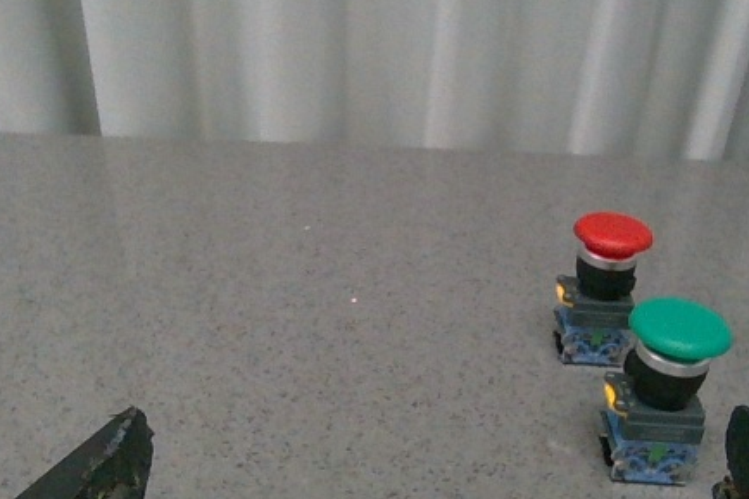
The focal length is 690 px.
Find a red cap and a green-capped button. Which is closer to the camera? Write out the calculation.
Red cap: at (616, 237), depth: about 33.8 cm
Green-capped button: at (686, 332), depth: about 26.2 cm
Depths: 26.2 < 33.8
Answer: green-capped button
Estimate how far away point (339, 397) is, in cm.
34.5
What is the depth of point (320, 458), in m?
0.307
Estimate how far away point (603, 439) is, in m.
0.322
